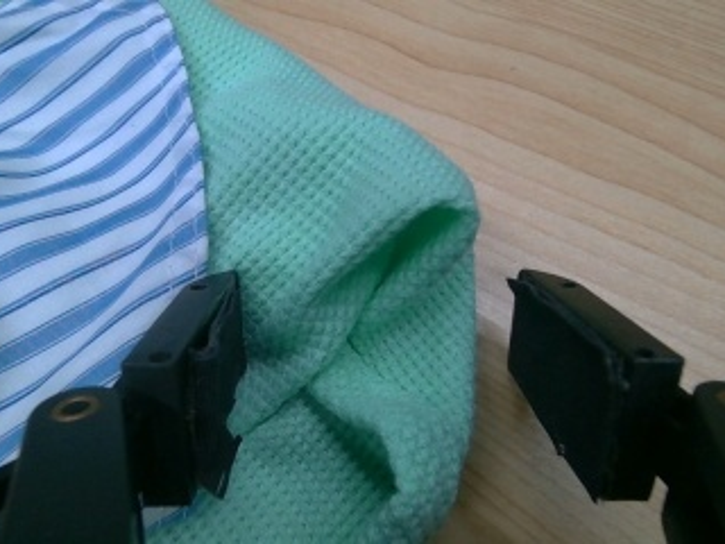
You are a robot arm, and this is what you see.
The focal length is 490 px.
range the point at x=429, y=459 to the striped cloth located at x=16, y=205:
0.093 m
line length the point at x=422, y=461 to the point at x=286, y=94:
0.074 m
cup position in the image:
no cup in view
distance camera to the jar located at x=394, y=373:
jar not found
